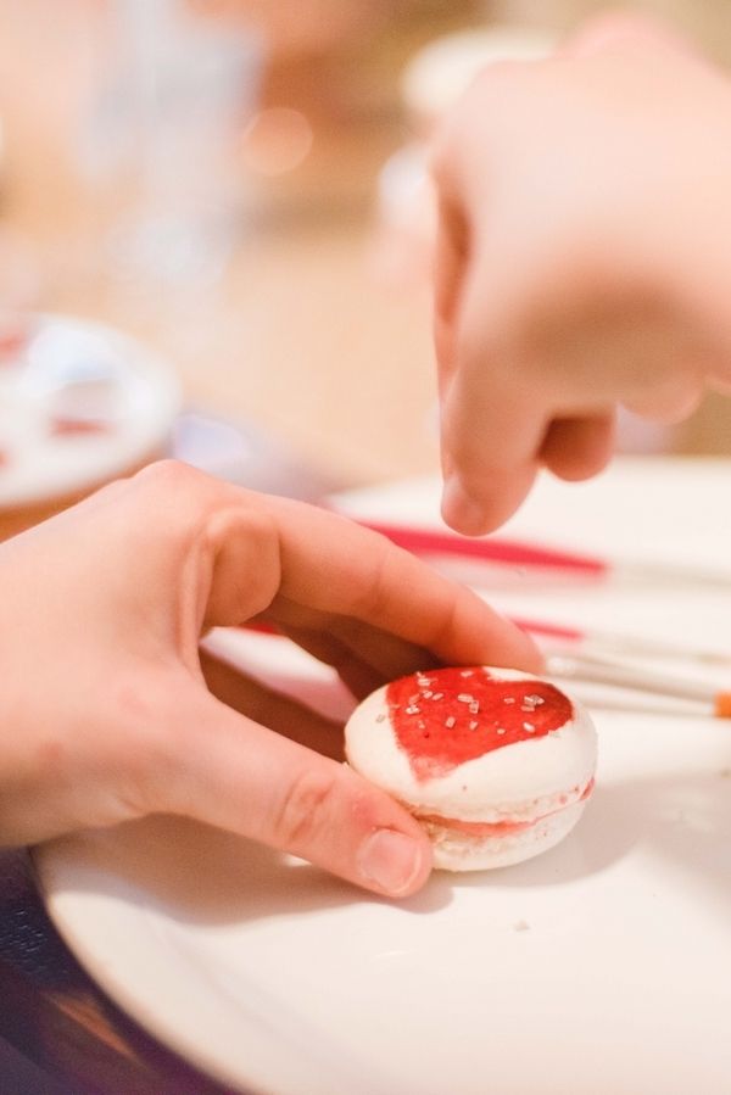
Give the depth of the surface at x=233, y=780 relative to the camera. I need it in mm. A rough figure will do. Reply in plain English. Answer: Roughly 343 mm.
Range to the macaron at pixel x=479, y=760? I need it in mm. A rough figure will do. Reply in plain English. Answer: It's 361 mm away.
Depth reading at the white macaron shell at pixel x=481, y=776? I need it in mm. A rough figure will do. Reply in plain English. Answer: Depth: 360 mm.
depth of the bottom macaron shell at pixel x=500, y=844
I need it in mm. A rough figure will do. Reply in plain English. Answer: Roughly 363 mm.
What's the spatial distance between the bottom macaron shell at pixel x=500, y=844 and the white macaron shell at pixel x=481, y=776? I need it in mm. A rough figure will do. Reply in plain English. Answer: About 13 mm apart.
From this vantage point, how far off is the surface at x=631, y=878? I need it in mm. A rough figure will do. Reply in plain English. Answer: Estimated at 365 mm.
